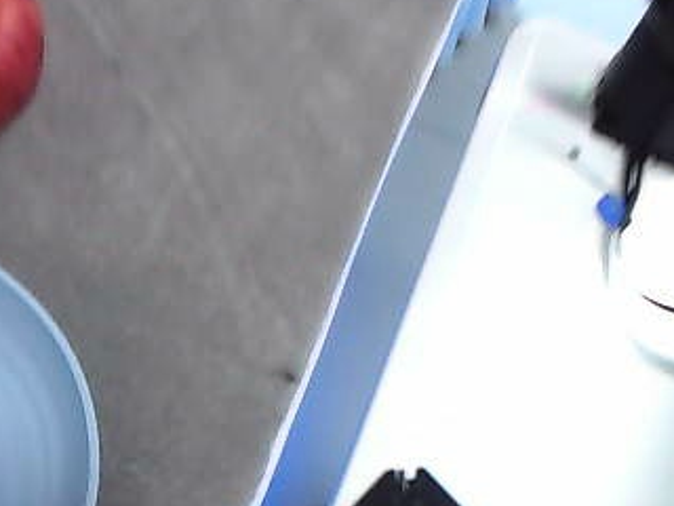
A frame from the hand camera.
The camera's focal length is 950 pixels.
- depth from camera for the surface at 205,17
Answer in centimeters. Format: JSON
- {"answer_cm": 47.5}
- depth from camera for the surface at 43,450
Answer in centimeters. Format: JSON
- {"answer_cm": 35.9}
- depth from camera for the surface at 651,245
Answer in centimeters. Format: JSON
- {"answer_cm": 46.6}
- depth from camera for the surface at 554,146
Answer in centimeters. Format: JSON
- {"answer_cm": 48.2}
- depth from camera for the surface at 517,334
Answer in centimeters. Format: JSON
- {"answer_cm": 42.8}
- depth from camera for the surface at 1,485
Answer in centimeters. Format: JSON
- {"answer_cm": 35.1}
